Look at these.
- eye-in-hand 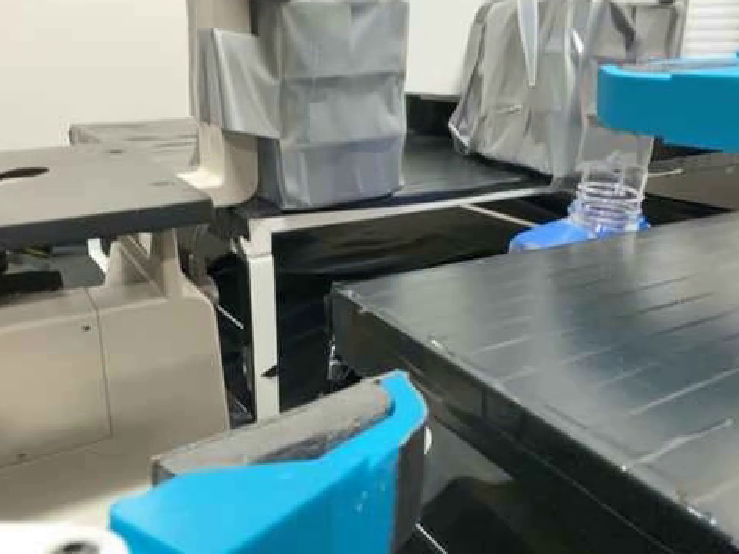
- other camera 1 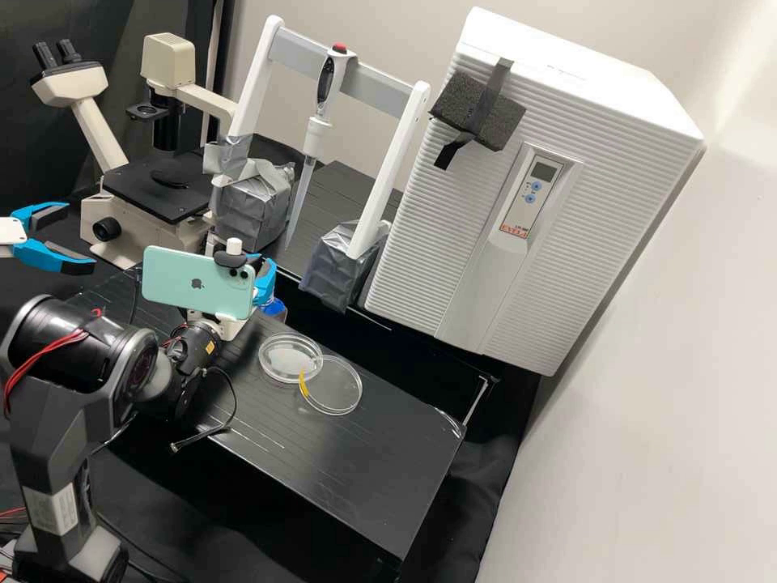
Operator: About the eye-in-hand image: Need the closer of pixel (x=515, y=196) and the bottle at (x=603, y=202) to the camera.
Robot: the bottle at (x=603, y=202)
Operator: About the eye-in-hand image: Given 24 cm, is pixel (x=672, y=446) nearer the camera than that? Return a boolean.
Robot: true
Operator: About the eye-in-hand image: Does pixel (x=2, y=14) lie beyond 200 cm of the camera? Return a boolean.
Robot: false
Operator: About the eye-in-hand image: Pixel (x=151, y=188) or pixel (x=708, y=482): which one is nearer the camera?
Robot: pixel (x=708, y=482)
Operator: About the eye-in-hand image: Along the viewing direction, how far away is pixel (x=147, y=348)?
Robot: 34.9 cm
